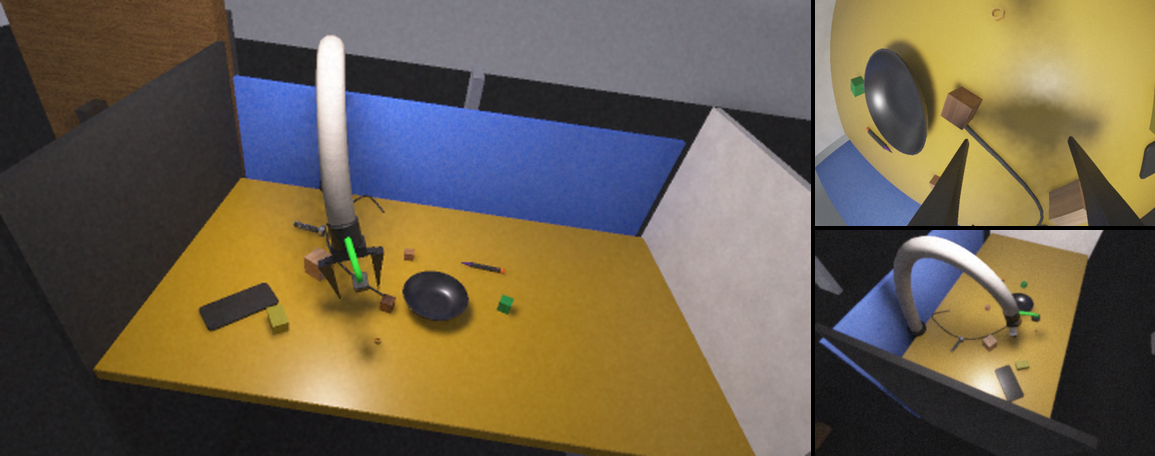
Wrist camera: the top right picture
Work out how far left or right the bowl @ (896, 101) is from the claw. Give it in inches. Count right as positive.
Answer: -7
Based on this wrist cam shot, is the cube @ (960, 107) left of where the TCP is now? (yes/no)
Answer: Yes.
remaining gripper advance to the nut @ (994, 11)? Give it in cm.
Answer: 6
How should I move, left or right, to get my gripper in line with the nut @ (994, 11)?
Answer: left
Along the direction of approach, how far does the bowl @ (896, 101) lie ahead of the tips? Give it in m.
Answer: 0.07
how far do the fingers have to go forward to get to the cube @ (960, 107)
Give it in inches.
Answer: 1
